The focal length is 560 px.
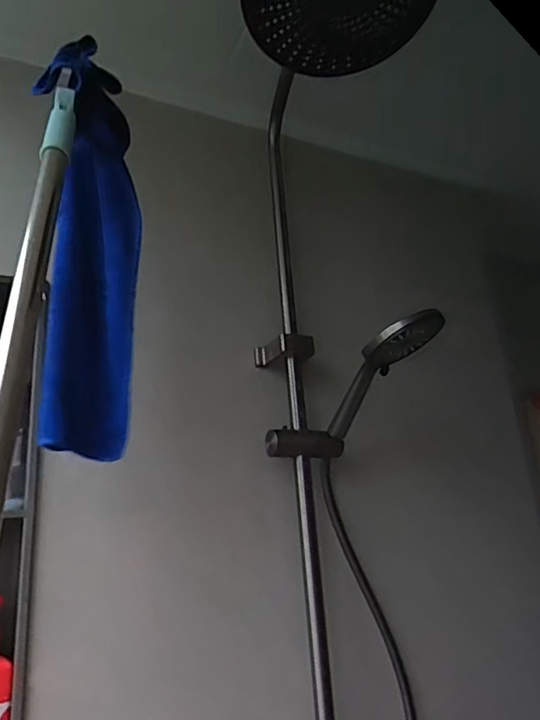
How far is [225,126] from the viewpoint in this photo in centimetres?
94.3

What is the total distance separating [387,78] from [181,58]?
1.137ft

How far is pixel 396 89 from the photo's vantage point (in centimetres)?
94.1

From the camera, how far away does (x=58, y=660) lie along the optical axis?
2.367 feet

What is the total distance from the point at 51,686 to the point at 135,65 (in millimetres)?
916

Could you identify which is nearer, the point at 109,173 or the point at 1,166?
the point at 109,173

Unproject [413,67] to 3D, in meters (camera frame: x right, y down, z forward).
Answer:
(0.235, -0.480, 0.914)

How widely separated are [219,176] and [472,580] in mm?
903

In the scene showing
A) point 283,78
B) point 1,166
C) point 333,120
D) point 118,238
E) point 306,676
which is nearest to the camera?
point 118,238

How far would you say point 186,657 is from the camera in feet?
2.426

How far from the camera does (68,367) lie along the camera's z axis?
54.9 cm

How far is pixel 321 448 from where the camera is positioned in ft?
2.636

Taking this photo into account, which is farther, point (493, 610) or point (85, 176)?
point (493, 610)

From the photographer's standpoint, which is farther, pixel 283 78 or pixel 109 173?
pixel 283 78

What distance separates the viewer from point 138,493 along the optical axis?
81.1cm

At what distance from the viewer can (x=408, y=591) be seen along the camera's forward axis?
117.2 cm

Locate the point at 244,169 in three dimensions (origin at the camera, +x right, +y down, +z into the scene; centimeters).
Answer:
(-4.3, -32.4, 94.7)

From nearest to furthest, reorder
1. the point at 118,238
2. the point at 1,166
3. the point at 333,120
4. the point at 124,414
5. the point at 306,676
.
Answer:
1. the point at 124,414
2. the point at 118,238
3. the point at 306,676
4. the point at 1,166
5. the point at 333,120

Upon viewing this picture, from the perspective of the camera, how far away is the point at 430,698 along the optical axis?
4.033ft

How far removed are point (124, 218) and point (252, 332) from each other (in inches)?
12.42

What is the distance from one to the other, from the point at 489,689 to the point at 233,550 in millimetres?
784

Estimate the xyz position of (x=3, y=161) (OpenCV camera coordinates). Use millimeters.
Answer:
(-386, -288, 808)

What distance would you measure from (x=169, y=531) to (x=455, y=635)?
729mm
